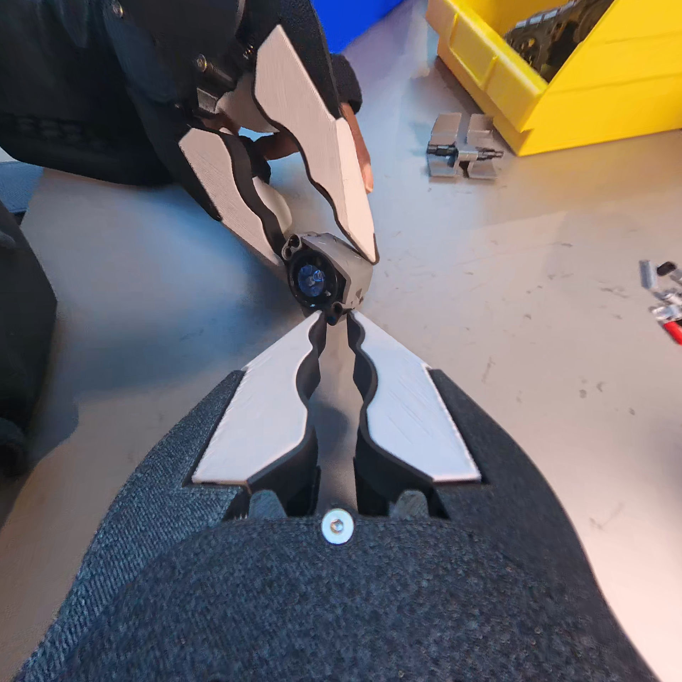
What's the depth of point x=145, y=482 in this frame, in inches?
2.4 in.
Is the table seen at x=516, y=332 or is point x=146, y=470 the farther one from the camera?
I'd go with the table seen at x=516, y=332.
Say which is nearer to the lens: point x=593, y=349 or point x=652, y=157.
The closer one is point x=593, y=349.
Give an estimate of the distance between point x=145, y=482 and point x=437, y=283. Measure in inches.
Around 7.5 in, point to point.
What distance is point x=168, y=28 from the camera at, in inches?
The depth is 4.8 in.
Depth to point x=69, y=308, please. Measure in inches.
That's 7.3 in.
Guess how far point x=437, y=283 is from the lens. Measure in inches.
Point x=437, y=283 sits about 7.8 in away.
